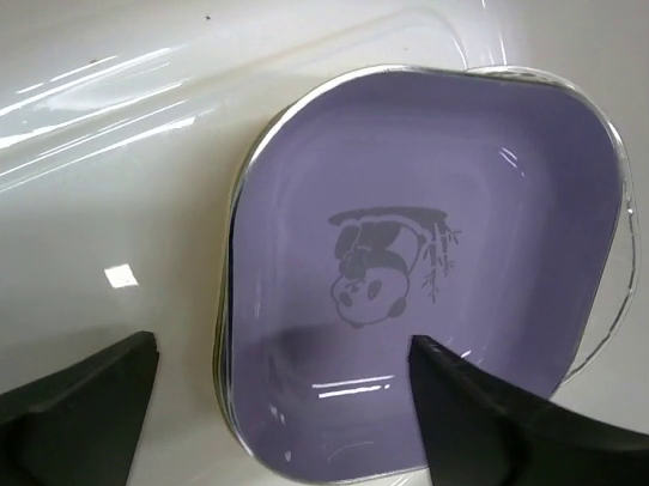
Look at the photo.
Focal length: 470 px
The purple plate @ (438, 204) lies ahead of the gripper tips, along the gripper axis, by 6 centimeters.
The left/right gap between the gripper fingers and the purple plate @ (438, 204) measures 6 centimeters to the right.
